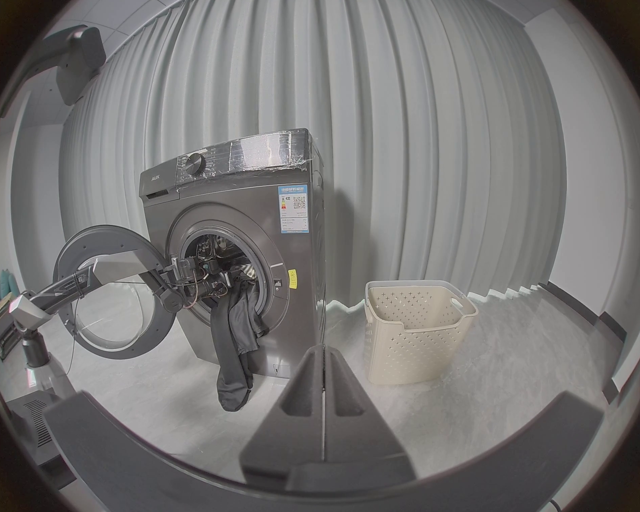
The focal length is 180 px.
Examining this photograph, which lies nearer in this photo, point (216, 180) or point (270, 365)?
point (216, 180)

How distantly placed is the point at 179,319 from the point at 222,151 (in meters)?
0.670

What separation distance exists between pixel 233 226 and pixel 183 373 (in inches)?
30.28

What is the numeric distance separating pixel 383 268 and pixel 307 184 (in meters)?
0.825

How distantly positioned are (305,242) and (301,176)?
153 millimetres

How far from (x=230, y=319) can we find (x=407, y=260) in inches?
38.42

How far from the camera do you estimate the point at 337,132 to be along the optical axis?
0.808 m

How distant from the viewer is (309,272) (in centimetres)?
44.7

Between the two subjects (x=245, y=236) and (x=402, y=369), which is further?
(x=402, y=369)

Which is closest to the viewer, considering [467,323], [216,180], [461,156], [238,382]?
[216,180]

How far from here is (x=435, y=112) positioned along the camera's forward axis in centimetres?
66.6

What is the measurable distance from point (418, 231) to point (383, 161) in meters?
0.440

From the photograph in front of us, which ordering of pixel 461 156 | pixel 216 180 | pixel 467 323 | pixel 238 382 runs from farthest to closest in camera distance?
pixel 461 156 → pixel 238 382 → pixel 467 323 → pixel 216 180

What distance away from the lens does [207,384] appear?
56.9 centimetres

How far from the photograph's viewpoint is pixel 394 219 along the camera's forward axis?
0.925 m

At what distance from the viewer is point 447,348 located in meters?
0.498

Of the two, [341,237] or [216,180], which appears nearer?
[216,180]

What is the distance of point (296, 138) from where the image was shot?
0.339 m

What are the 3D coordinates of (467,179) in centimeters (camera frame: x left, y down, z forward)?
(-88.1, -45.4, 80.2)

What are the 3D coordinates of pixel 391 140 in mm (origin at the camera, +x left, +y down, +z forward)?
(-377, -607, 778)

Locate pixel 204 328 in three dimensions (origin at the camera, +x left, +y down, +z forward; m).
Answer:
(0.455, 0.286, 0.582)

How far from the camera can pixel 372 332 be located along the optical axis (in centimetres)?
55.3

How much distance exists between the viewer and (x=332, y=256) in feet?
3.392
